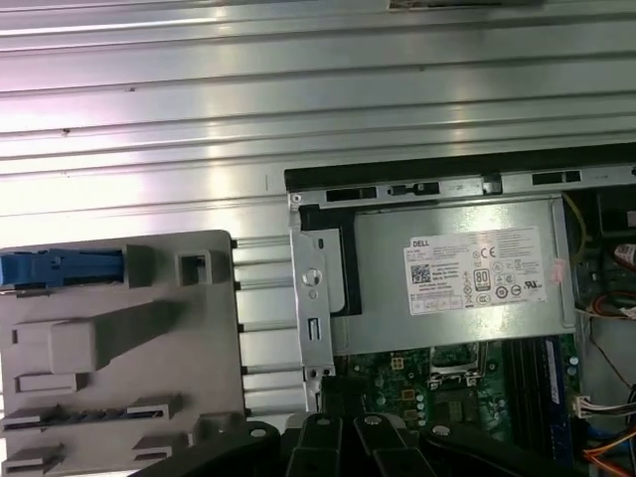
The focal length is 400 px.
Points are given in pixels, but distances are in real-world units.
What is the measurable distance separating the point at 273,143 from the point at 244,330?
180 mm

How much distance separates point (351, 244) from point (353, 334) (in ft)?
0.161

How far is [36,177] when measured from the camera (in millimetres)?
376

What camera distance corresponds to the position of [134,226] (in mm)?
375

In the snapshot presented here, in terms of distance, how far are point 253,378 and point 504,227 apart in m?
0.260

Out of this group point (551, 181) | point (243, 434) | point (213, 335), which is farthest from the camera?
point (213, 335)

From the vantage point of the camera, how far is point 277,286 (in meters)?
0.374

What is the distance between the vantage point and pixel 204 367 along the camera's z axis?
364 millimetres

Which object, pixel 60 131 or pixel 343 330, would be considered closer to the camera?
pixel 343 330

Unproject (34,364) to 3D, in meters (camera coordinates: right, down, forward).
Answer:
(-0.258, 0.111, 0.357)

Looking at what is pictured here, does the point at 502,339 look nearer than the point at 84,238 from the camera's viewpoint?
Yes

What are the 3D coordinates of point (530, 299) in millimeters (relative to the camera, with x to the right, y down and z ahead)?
(120, 32, 219)

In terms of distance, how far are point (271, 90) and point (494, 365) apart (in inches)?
13.06

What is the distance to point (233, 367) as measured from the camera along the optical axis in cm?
36.5

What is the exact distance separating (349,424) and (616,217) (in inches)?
12.08

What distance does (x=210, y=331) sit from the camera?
36.6 centimetres

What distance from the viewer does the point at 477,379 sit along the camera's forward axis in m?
0.354

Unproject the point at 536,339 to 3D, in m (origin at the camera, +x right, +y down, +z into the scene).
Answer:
(0.197, 0.086, 0.350)

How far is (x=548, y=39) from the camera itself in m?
0.391

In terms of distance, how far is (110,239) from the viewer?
1.212 ft

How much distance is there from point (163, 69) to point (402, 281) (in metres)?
0.320

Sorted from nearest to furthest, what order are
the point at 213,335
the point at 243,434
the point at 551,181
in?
the point at 243,434 → the point at 551,181 → the point at 213,335

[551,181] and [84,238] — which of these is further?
[84,238]
